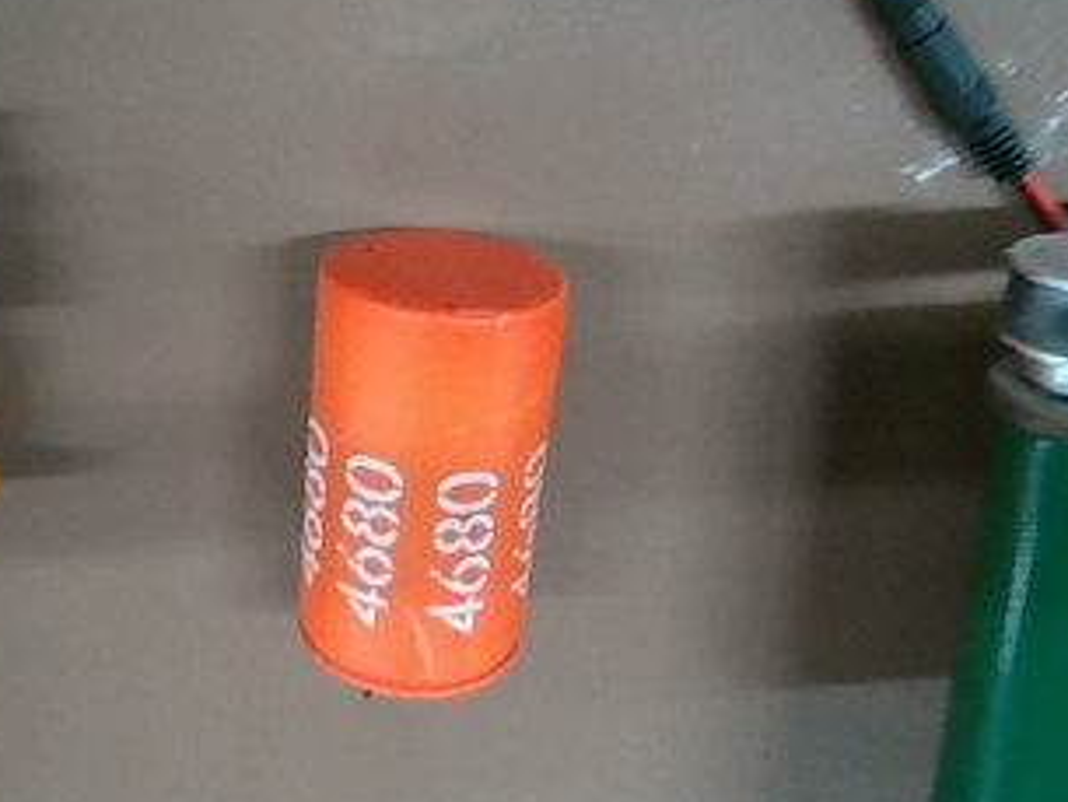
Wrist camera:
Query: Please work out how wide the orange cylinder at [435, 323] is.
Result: Approx. 1.7 inches
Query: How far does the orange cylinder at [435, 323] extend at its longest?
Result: Approx. 3.5 inches
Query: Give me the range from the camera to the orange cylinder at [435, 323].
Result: Approx. 9.1 inches
